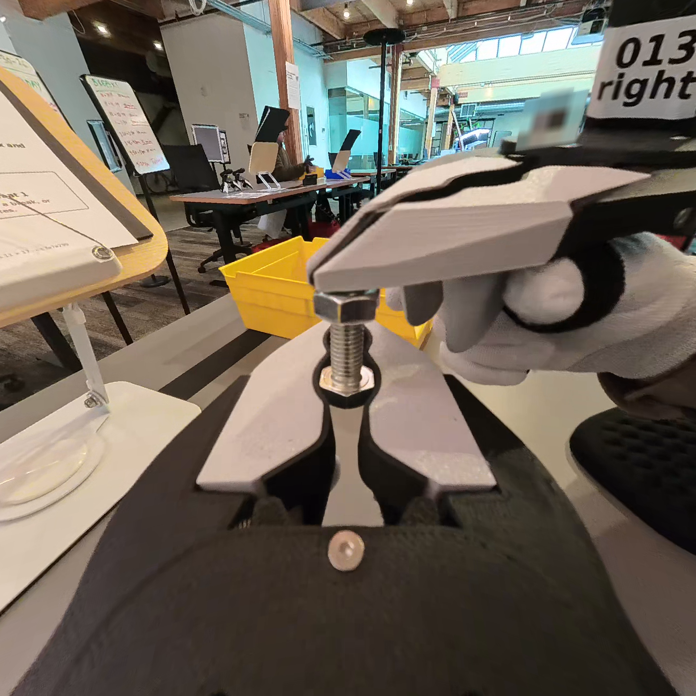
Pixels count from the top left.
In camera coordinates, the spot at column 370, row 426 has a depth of 8 centimetres.
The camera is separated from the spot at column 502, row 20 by 488 centimetres.
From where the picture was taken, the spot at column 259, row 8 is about 496 centimetres away.
